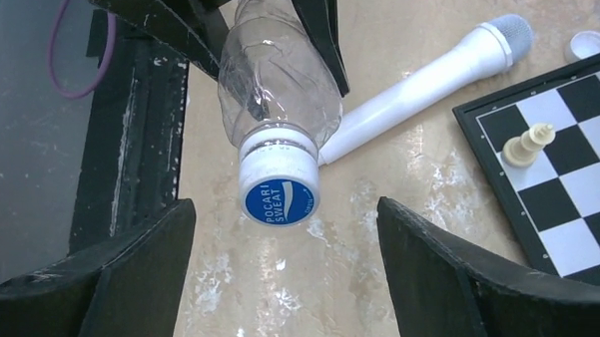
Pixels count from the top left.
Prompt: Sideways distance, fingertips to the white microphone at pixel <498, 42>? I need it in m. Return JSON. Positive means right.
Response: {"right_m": 0.179}

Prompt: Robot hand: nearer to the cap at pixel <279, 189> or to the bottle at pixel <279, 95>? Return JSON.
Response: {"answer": "cap"}

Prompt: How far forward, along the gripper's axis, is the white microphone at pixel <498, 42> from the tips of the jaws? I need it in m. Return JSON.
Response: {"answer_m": 0.206}

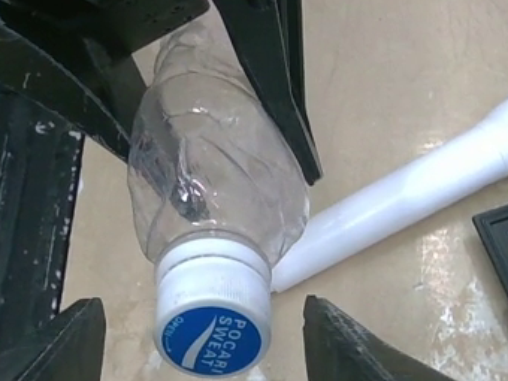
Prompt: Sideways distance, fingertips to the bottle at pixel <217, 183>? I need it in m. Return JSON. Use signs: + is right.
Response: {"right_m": 0.004}

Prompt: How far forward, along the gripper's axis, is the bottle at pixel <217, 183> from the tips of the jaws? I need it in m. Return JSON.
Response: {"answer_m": 0.038}

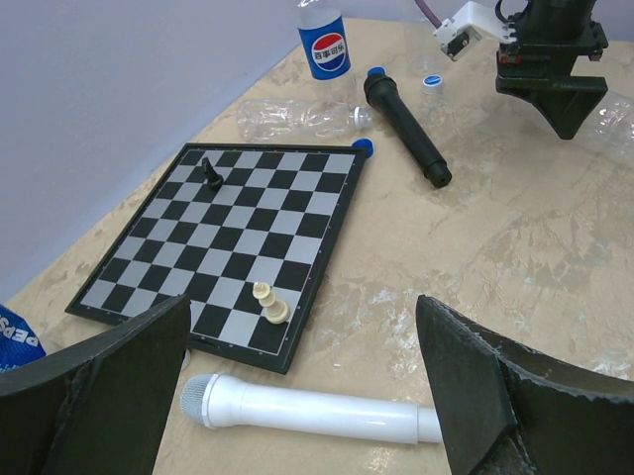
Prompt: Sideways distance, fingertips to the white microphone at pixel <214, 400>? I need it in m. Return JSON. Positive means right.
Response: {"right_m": -0.087}

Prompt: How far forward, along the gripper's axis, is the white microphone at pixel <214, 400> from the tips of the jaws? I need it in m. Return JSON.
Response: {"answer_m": 0.040}

